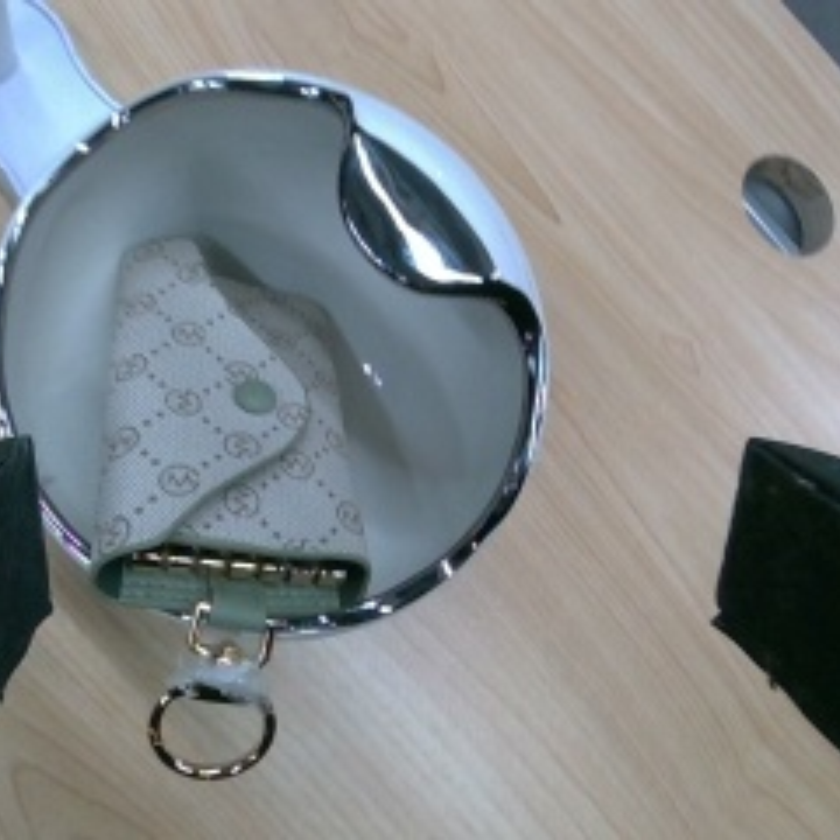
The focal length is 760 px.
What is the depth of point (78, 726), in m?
0.228
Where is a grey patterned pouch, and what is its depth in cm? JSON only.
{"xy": [229, 512], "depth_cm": 16.6}
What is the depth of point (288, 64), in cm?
29.4
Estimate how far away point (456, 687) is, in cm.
25.8
